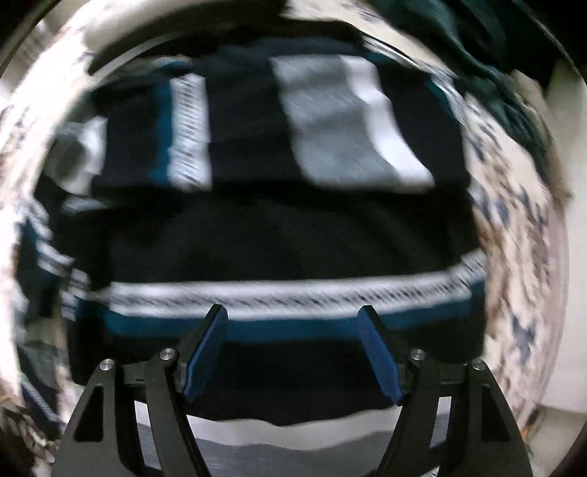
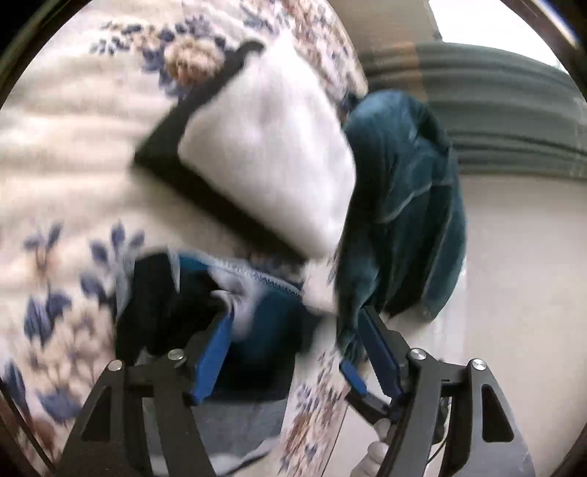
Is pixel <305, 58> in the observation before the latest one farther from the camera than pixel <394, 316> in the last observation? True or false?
false
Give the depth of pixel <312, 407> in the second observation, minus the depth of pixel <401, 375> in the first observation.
0.418 m
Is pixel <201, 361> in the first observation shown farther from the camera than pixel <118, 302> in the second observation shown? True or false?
false
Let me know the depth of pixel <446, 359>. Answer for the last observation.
0.691 m
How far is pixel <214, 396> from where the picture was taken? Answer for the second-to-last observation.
0.146 m
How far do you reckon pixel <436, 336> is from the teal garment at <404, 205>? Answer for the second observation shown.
0.644 m
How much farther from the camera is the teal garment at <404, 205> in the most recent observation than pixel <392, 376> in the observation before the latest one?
0.397 m
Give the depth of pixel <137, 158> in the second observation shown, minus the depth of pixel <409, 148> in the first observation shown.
-0.026 m
